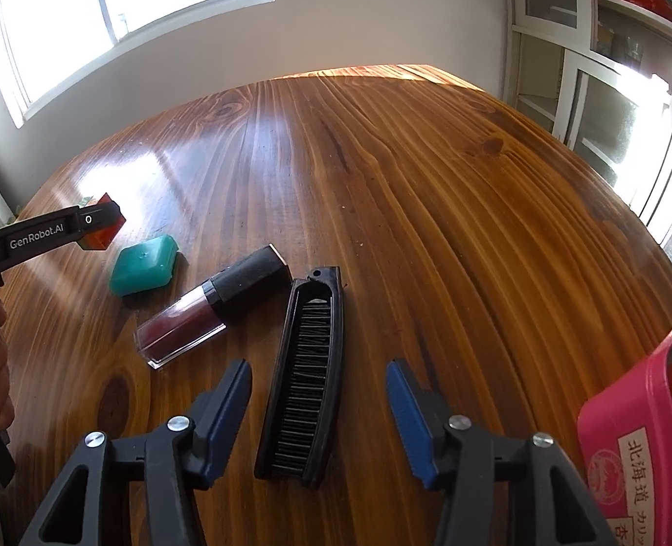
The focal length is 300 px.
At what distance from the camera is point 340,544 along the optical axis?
8.0cm

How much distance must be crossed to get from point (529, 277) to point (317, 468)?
6.06 inches

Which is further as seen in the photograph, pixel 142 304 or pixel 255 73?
pixel 255 73

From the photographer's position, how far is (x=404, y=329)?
0.141 metres

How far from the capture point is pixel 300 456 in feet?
0.310

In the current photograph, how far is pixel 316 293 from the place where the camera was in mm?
144

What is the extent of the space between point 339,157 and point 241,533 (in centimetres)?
27.4

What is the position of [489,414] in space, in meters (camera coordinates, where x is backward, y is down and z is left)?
(-0.109, 0.060, -0.068)

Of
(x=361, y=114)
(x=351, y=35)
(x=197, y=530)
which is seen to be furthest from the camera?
(x=351, y=35)

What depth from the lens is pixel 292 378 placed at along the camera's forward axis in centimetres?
11.7

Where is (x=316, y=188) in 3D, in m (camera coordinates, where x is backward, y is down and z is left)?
(-0.225, -0.065, 0.015)

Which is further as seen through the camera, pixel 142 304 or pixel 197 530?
pixel 142 304

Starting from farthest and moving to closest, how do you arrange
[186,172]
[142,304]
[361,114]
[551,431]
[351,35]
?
[351,35] > [361,114] > [186,172] > [142,304] > [551,431]

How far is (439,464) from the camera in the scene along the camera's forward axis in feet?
0.206

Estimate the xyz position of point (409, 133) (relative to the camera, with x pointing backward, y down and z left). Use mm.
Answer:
(-283, -145, -77)

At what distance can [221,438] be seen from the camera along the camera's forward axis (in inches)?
2.88

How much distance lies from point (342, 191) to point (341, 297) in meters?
0.108

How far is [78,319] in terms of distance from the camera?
163 millimetres

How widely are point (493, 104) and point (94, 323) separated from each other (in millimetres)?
541

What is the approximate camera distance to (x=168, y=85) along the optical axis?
2.827 feet

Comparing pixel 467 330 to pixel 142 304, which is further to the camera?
pixel 142 304

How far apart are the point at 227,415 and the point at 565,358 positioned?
159 mm

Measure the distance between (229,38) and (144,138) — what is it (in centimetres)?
72.6
